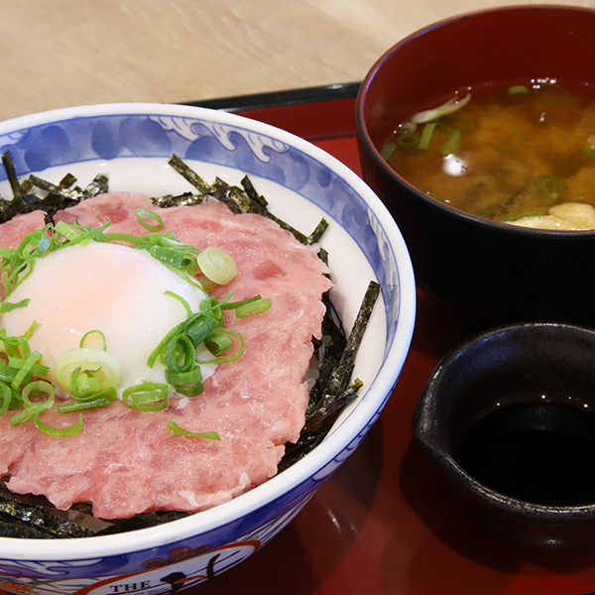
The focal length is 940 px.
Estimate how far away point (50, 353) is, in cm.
20.7
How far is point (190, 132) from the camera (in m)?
0.256
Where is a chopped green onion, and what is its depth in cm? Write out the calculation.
Location: (88, 363)
Edges: (56, 364), (121, 368)
Size in pixels = √((121 − 56)² + (368 − 364)²) = 65 px
Real size ≈ 1.4 cm
Depth = focal length × real size / size in pixels = 940 × 1.4 / 65 = 20.2 cm
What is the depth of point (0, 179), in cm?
25.1
